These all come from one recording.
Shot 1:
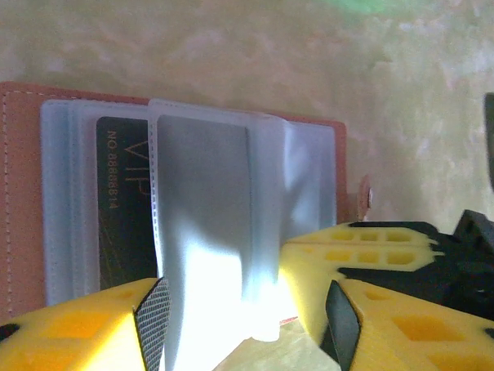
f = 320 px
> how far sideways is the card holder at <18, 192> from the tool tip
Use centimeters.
7.4 left
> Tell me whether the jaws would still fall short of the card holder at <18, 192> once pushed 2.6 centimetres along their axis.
No
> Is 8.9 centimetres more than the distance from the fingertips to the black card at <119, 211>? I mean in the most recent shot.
Yes
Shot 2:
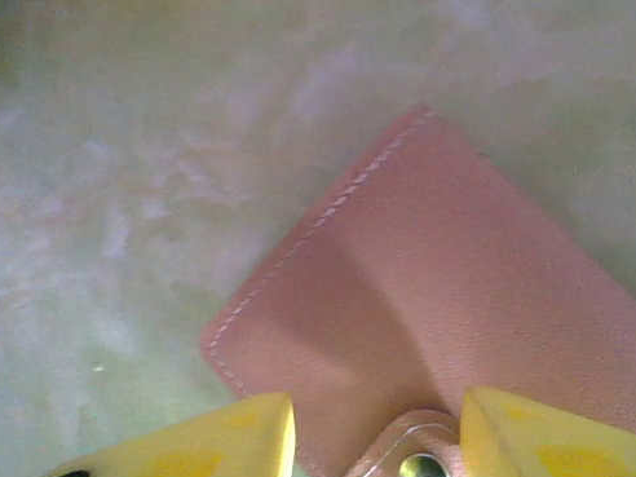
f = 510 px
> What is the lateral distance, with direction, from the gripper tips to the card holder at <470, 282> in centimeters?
1.7 right
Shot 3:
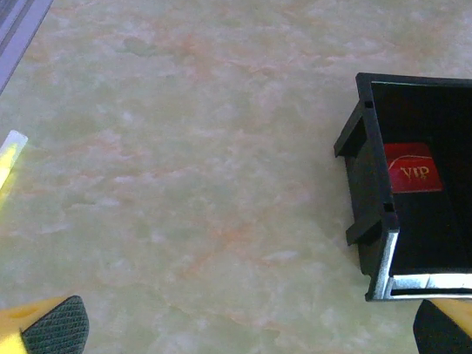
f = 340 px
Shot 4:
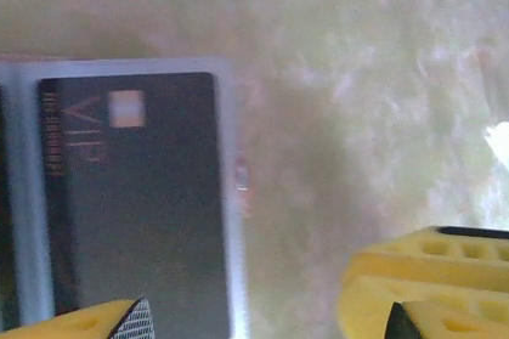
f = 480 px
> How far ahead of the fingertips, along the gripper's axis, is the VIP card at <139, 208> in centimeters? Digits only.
4.8
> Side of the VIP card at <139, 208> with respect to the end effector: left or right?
left
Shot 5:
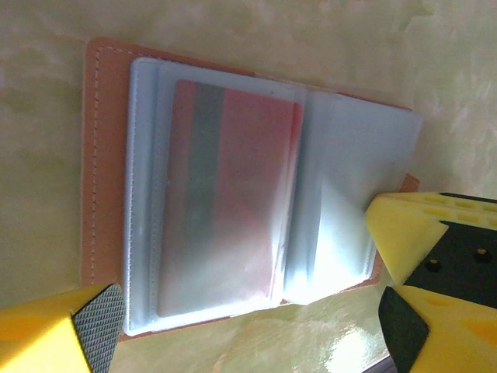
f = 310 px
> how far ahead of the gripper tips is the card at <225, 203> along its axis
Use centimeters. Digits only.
2.9
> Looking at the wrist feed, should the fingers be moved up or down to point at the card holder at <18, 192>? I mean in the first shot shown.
up
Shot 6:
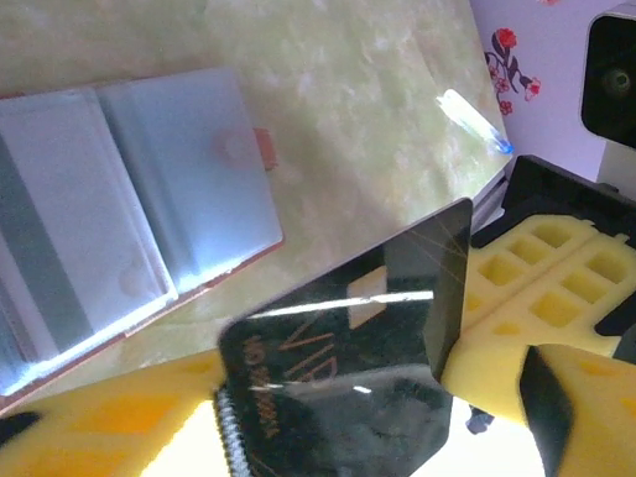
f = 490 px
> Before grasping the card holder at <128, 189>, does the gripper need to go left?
Yes
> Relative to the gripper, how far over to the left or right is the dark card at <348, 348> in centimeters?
0.9 left
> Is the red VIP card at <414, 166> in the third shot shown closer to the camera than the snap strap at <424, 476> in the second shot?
No
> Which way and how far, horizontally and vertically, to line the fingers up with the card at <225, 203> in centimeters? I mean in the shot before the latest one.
1.0 left and 1.0 up
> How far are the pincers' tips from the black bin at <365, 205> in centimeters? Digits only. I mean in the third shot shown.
21.0
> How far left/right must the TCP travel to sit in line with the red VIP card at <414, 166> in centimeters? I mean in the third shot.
16.1 right
